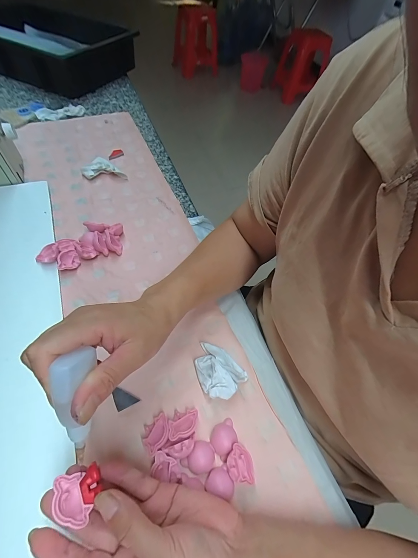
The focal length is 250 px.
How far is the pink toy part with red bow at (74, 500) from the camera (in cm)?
19.3
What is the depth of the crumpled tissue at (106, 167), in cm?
50.5
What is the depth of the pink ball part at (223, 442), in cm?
27.2
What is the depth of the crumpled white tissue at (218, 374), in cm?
30.7
